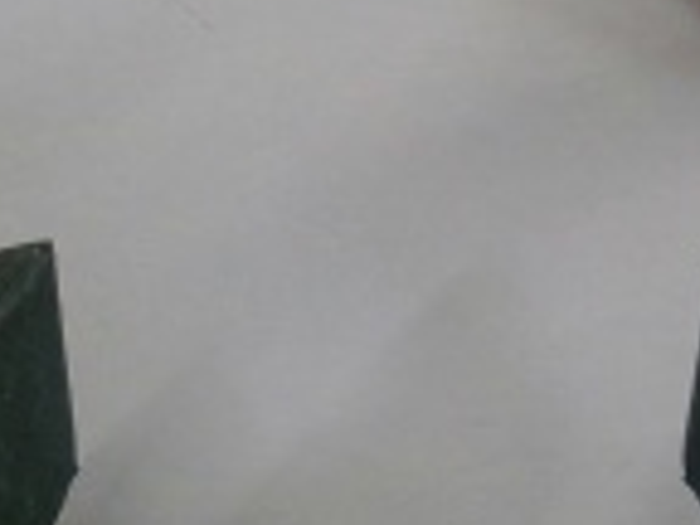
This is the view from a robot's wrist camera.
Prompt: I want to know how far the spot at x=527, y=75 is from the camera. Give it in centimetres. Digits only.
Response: 16.6

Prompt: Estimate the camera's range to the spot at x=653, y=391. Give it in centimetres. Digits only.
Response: 13.8

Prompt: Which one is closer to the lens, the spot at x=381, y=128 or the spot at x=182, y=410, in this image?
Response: spot at x=182, y=410

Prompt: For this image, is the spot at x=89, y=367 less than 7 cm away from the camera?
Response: No

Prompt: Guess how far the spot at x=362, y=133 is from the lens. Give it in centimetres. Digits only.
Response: 15.4

